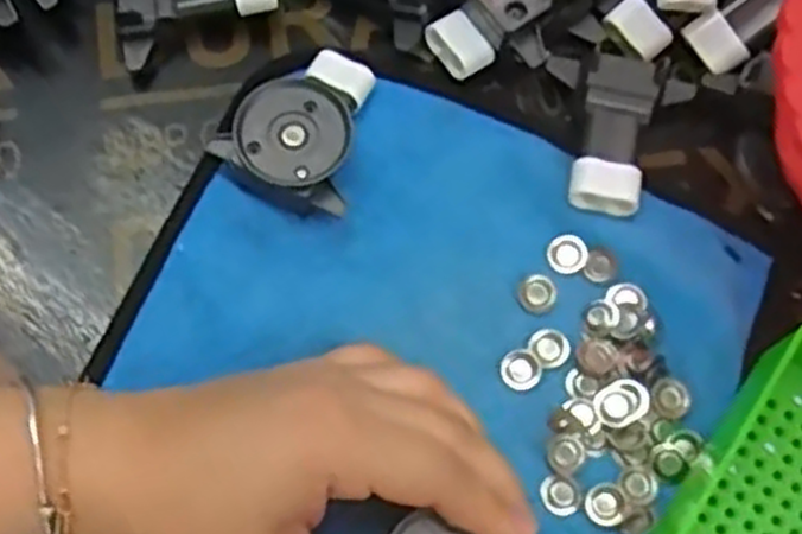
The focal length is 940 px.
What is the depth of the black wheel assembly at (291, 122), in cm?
35.5
